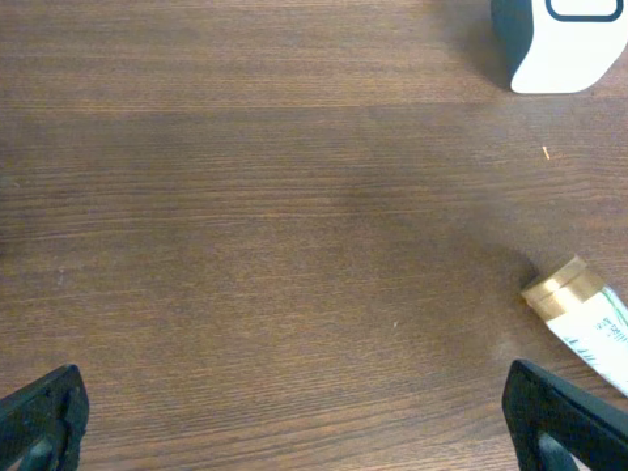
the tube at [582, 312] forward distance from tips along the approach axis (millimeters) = 150
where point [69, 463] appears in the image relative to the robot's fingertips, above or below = below
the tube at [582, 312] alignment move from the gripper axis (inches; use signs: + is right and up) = [+7.1, -3.5]
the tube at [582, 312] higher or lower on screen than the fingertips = higher
